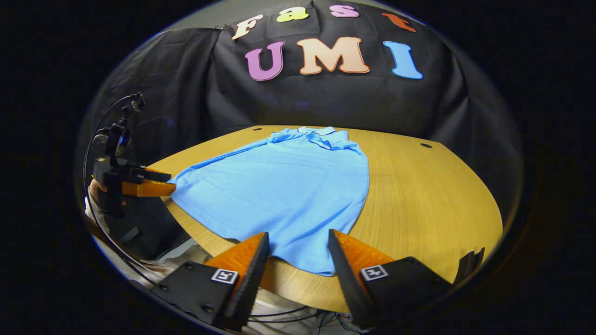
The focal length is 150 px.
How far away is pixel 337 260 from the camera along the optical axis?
3.95 inches

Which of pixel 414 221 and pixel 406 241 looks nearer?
pixel 406 241

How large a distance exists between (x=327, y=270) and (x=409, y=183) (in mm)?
248

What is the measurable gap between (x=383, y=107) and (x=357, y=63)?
28.8 cm

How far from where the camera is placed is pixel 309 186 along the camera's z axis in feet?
0.848

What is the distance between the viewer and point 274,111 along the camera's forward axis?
2.690ft

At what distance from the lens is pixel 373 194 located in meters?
0.225

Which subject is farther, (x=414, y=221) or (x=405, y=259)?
(x=414, y=221)

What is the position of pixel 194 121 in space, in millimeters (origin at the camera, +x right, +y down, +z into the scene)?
(-741, -408, 819)

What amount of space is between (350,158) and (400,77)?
2.035 ft

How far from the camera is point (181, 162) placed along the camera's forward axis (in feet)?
1.406

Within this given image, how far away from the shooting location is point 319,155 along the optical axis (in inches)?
15.01

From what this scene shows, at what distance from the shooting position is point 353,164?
1.074ft

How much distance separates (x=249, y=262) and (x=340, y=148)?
1.292ft

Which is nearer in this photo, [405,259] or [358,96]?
[405,259]

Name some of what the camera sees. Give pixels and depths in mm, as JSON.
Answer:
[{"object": "shirt", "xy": [279, 186], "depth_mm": 264}]

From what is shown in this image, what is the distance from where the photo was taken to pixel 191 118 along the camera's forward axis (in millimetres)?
795

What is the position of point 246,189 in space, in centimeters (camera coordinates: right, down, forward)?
(-9.3, 3.6, 25.6)
